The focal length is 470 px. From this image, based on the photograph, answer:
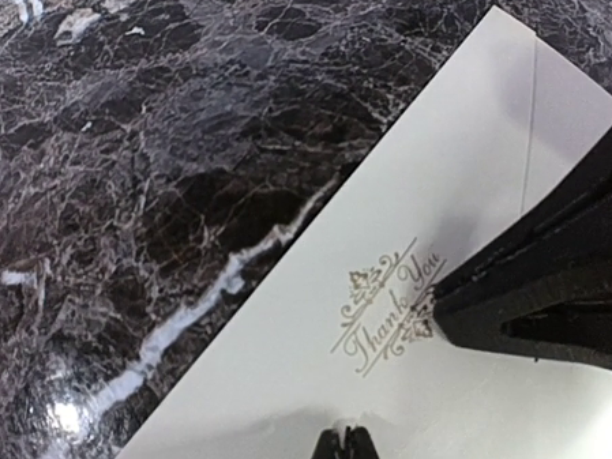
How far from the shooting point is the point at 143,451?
9.6 cm

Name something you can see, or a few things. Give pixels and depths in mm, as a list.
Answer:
- envelope (455, 211): 120 mm

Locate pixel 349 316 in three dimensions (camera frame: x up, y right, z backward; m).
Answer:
(-0.021, 0.010, -0.109)

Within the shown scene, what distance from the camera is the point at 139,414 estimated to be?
9.9 cm

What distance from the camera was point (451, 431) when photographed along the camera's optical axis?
0.338 feet

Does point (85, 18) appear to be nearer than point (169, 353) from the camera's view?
No

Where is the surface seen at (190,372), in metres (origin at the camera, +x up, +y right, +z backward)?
(-0.033, -0.027, -0.102)

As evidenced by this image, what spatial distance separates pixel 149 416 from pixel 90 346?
22mm

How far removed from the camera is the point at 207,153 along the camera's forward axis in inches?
4.72

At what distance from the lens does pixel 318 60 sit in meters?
0.13

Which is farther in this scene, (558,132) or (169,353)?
(558,132)

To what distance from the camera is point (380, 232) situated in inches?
4.59

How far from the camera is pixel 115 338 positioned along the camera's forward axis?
0.10m

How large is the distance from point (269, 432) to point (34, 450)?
0.06 meters

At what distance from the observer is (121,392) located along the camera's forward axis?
10.0 centimetres

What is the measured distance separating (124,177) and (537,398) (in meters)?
0.12

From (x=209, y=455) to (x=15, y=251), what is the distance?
0.07 metres
